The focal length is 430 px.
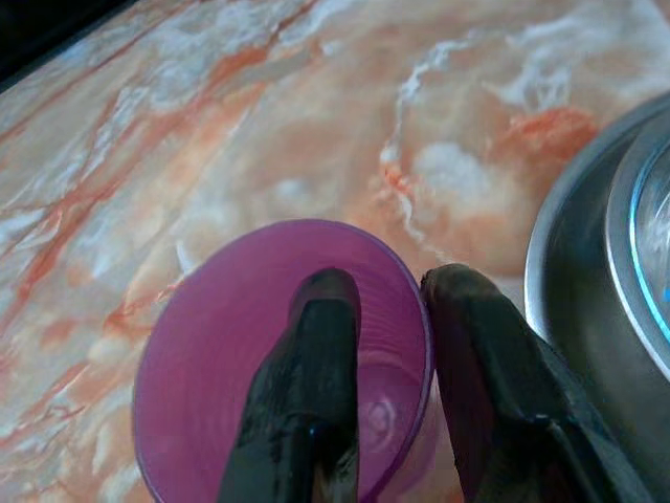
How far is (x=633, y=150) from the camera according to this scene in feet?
0.429

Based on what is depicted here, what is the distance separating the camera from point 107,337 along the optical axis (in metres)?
0.230

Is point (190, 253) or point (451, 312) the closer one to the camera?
point (451, 312)

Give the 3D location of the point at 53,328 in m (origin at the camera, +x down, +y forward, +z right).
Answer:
(0.048, 0.249, -0.172)

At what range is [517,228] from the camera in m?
0.185

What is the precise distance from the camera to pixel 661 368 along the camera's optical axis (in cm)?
10.1

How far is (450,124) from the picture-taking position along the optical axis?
233mm

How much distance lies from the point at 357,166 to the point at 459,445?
0.179 m

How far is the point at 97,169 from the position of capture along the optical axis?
0.337 m

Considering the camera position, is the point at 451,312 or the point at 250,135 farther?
the point at 250,135

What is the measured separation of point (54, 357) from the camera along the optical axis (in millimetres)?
235

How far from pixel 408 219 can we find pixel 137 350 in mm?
157

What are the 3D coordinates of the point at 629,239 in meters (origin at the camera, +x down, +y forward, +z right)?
(-0.003, 0.117, 0.083)

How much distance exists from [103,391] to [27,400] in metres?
0.052

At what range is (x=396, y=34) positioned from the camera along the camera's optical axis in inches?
11.79

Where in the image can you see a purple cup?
[215, 351]

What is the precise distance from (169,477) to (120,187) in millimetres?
263

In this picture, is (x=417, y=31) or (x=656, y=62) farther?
(x=417, y=31)
